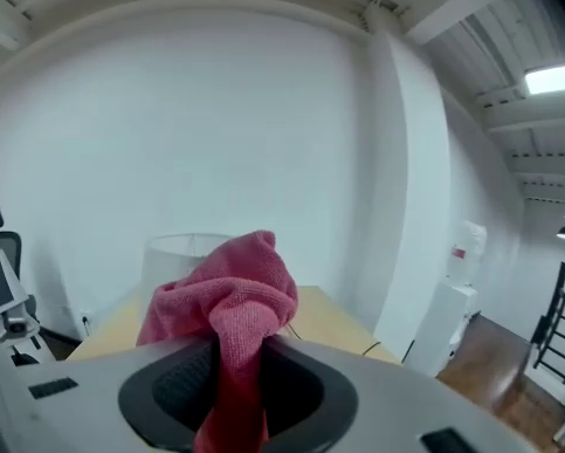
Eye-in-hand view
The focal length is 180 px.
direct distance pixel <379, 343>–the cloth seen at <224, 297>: 0.737 m
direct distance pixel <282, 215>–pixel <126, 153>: 0.932 m
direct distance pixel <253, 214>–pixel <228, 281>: 0.853 m
